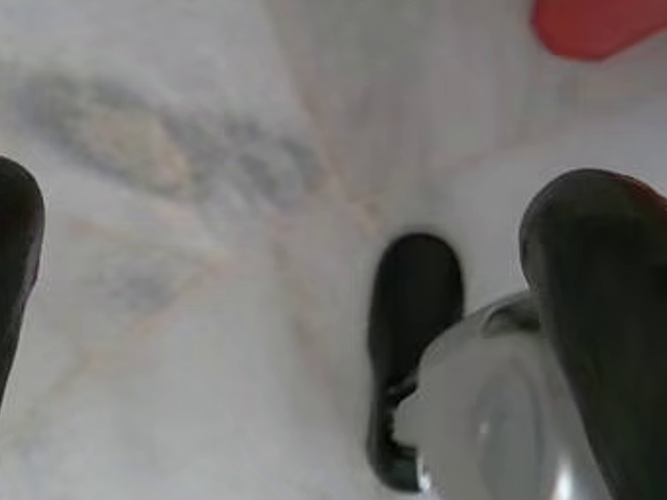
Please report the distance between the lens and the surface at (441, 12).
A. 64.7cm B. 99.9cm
A.
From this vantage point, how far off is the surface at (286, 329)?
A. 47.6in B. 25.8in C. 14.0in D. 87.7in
B.
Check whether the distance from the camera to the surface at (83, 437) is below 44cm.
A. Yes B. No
B.
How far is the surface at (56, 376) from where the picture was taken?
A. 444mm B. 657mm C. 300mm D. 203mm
B.
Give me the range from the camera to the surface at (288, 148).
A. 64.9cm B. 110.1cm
A.
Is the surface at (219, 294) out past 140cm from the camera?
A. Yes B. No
B.
